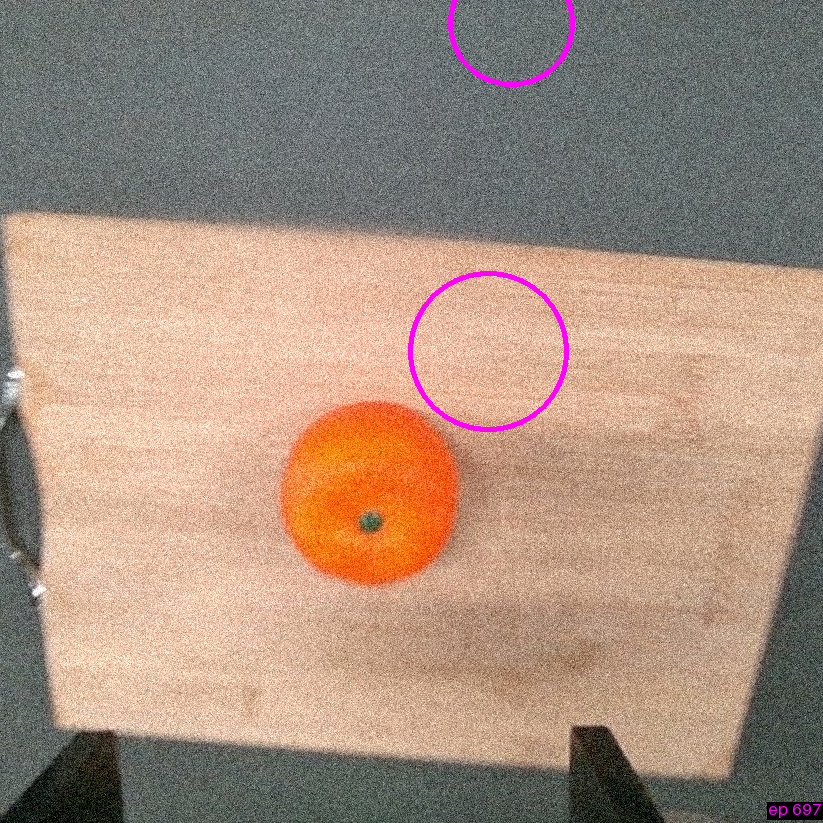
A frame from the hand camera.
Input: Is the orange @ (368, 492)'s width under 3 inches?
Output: yep
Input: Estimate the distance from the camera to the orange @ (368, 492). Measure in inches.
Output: 10.7 inches
